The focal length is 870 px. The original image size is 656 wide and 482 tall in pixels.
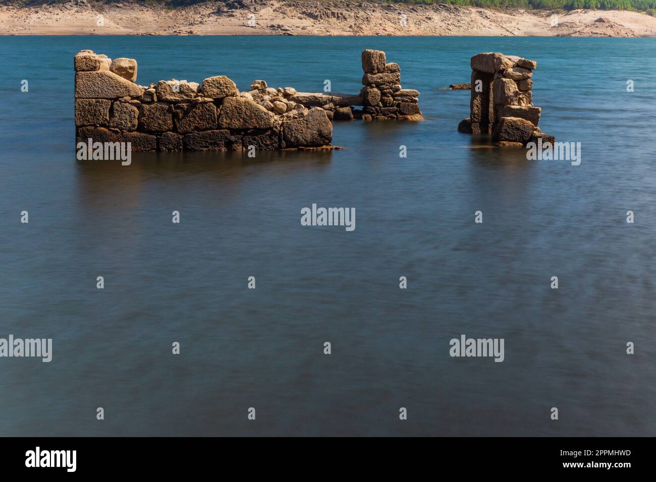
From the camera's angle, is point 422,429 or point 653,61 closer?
point 422,429

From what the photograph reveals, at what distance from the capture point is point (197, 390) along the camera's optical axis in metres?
6.59

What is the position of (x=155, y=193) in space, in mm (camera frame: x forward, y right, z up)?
(13266, -2639, 723)

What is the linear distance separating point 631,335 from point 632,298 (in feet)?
3.42

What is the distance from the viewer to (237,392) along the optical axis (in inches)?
258

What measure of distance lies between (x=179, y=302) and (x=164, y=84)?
889cm

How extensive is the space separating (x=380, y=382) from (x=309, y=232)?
4.66 metres

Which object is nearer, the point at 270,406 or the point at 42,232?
the point at 270,406

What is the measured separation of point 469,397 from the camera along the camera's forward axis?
21.4 feet

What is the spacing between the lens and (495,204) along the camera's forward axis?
12.8 m

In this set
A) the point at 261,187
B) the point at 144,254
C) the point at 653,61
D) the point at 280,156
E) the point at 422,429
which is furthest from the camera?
the point at 653,61

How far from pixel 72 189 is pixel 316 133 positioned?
219 inches

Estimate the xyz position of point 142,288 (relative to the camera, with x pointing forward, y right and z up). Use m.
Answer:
(8.84, -1.89, -0.48)

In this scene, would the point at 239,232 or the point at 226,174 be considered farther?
the point at 226,174

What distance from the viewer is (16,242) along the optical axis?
1049cm

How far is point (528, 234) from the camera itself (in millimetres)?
11117

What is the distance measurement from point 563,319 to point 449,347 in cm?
135

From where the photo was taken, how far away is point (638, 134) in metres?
21.5

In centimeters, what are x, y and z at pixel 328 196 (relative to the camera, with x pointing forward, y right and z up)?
(1319, 0, 67)

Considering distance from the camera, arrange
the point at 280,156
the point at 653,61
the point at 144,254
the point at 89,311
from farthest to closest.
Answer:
the point at 653,61 > the point at 280,156 > the point at 144,254 > the point at 89,311

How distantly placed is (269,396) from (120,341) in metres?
1.70

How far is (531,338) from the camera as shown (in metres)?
7.63

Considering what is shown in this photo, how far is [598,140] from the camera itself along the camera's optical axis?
20.2 meters
